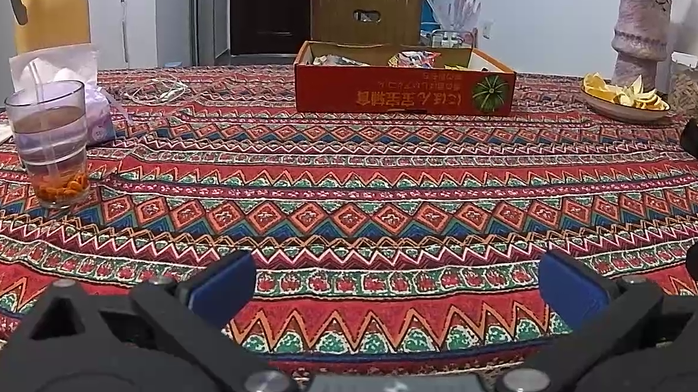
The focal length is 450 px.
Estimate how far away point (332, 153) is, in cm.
49.6
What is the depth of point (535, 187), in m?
0.44
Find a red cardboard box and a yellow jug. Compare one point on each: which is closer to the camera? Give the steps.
Red cardboard box: pixel (383, 88), depth: about 62.8 cm
Yellow jug: pixel (50, 0), depth: about 48.2 cm
Comparison: 48.2 < 62.8
Closer: yellow jug
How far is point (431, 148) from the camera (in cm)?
52.6
